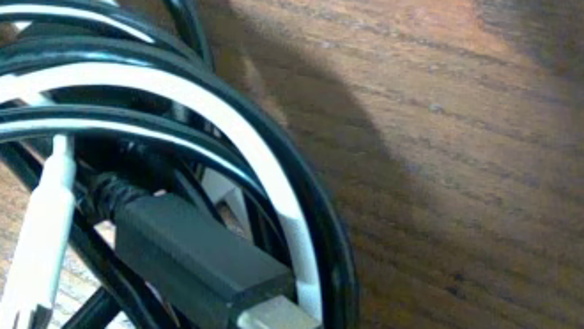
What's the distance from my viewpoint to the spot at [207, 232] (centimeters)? 7.5cm
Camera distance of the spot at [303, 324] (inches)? 2.7in
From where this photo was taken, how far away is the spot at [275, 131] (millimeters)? 79mm
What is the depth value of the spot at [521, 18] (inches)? 3.9in
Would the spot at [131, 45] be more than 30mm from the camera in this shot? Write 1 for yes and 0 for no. 1
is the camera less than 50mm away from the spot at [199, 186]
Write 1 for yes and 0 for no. 0
